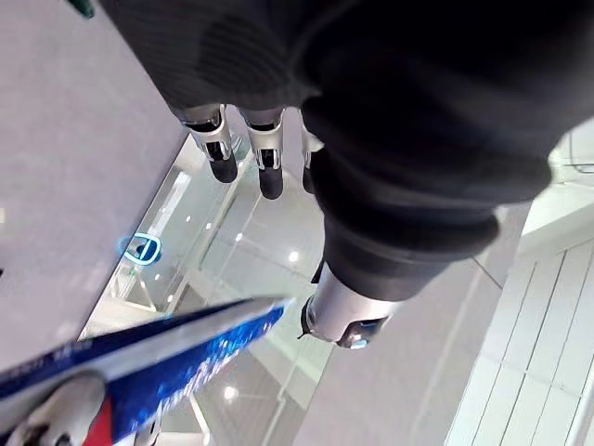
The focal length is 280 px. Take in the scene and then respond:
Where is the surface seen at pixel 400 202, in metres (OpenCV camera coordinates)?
(0.027, -0.008, 0.078)

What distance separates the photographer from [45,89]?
0.37 metres

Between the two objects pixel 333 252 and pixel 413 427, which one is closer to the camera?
pixel 333 252

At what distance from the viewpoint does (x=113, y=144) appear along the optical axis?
0.43 metres

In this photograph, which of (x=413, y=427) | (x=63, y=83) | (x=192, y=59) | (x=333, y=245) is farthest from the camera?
(x=413, y=427)

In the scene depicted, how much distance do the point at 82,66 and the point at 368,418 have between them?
110.5 cm

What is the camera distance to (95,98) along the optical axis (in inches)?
15.99

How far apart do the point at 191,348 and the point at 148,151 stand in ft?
1.31

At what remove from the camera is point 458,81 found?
0.159 ft

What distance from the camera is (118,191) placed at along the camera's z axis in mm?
442

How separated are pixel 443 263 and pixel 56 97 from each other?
1.702ft

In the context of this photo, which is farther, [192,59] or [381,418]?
[381,418]

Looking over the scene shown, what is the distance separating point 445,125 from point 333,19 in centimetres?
2.9

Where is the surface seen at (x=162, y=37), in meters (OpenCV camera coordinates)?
(-0.036, -0.050, 0.072)

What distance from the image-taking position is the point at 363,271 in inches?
4.09

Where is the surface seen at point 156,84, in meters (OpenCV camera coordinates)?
(-0.048, -0.048, 0.092)

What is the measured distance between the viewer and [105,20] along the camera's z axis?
0.40 m

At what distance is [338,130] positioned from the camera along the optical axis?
65 millimetres

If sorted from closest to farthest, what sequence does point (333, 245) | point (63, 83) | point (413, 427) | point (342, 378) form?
point (333, 245) → point (63, 83) → point (342, 378) → point (413, 427)

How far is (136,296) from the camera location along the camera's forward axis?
0.48 meters

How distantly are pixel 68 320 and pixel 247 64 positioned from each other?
1.713ft

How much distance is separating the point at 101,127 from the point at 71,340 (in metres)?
0.33

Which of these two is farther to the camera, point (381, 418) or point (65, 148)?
point (381, 418)
